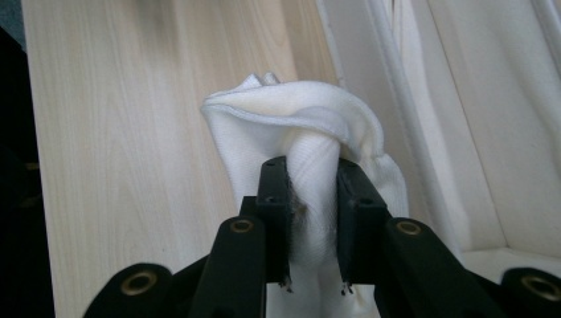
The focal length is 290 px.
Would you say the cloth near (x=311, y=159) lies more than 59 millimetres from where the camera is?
Yes.
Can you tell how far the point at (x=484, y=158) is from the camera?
236 millimetres.
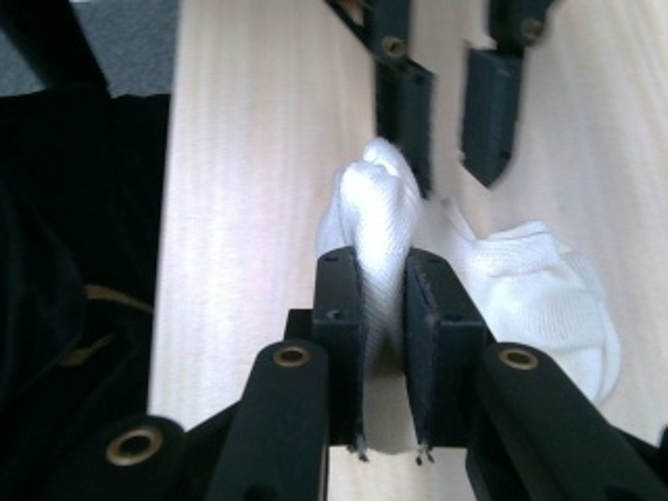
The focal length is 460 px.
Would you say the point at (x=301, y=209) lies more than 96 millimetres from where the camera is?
Yes.
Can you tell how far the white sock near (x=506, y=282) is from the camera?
165 millimetres.
